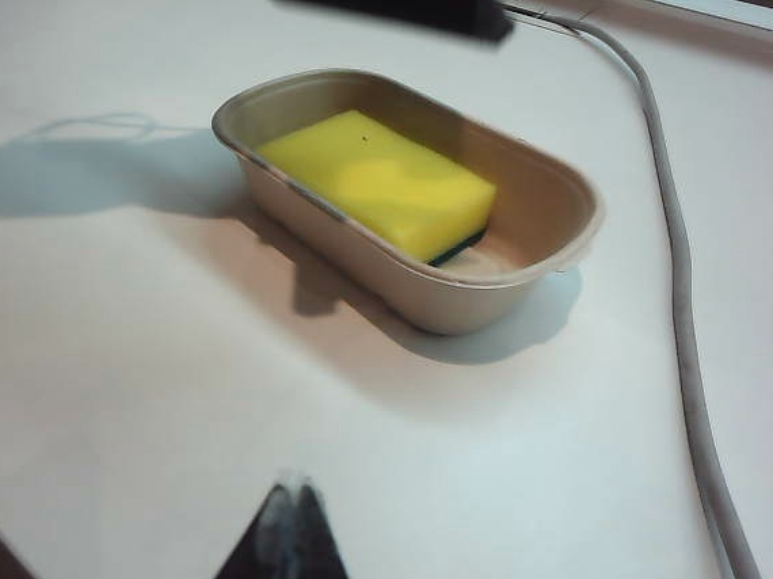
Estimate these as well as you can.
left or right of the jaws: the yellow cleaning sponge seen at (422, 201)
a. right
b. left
a

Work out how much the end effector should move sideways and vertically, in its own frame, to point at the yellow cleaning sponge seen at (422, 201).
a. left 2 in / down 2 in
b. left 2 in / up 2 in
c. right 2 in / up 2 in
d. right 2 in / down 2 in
d

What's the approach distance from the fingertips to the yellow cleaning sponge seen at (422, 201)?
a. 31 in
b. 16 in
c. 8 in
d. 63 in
c

